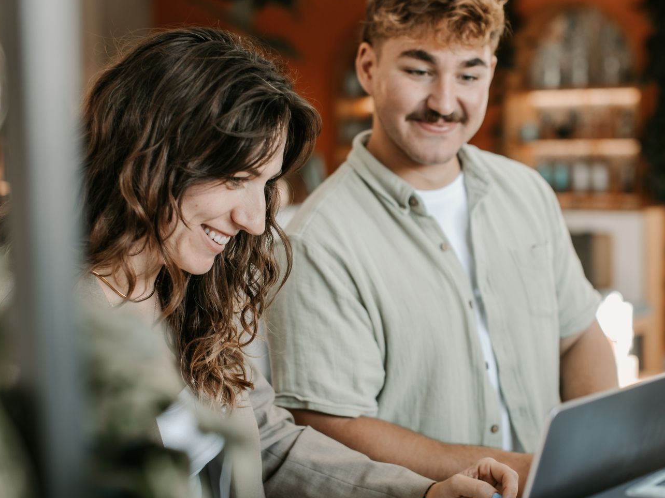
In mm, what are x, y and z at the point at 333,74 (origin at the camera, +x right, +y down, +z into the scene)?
(12, -1550, 8670)

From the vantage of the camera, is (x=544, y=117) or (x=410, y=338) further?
(x=544, y=117)

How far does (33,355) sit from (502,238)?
168cm

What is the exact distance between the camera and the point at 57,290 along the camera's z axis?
56 centimetres

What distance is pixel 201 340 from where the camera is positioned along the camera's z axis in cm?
168

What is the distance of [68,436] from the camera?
0.57 meters

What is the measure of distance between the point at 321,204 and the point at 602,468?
110 cm

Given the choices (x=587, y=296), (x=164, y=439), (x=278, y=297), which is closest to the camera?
(x=164, y=439)

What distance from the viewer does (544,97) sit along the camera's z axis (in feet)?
25.3

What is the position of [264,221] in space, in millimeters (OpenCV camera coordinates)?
(-118, -48, 1711)

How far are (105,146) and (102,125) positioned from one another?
3cm

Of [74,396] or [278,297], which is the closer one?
[74,396]

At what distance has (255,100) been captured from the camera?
146 cm

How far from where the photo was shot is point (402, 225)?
6.72 ft

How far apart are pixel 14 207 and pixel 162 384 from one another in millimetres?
148

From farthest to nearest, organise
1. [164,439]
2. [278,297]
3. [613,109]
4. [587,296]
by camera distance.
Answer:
[613,109] > [587,296] > [278,297] > [164,439]

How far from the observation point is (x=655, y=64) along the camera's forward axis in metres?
6.95

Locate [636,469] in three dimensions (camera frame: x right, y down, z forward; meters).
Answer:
(0.34, 0.25, 1.09)

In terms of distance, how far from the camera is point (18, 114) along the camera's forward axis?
552mm

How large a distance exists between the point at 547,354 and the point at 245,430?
2.67 feet

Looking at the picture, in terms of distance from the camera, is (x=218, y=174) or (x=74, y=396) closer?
(x=74, y=396)

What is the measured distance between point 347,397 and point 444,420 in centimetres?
22

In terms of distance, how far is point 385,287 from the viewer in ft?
6.46
